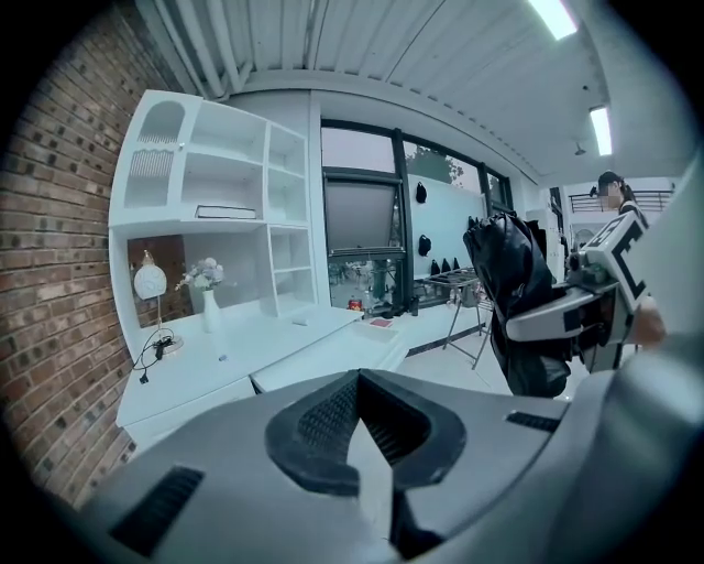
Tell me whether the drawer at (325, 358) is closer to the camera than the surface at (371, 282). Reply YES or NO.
YES.
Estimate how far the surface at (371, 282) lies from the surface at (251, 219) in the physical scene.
~135.1cm.
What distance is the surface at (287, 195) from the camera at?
~102.8cm.
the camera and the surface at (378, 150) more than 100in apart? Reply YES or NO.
NO.
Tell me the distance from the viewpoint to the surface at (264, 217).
~74.6cm.
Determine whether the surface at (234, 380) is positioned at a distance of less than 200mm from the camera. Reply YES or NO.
NO.
